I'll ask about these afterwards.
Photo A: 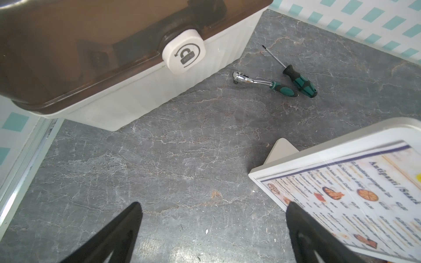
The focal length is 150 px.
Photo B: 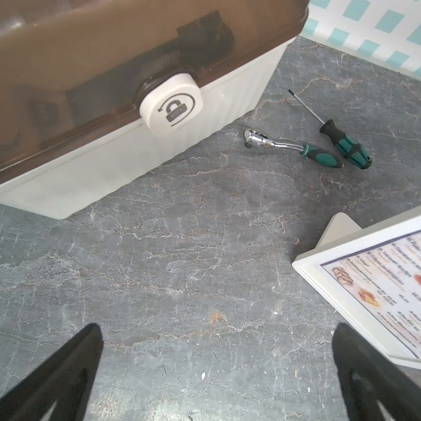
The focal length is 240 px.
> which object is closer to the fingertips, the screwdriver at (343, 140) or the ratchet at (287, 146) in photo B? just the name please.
the ratchet
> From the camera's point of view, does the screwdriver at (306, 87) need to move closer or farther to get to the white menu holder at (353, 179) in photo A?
closer
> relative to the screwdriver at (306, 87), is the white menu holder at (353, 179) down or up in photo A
down
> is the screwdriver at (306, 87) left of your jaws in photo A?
nope
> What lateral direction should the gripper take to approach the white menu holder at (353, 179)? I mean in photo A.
right
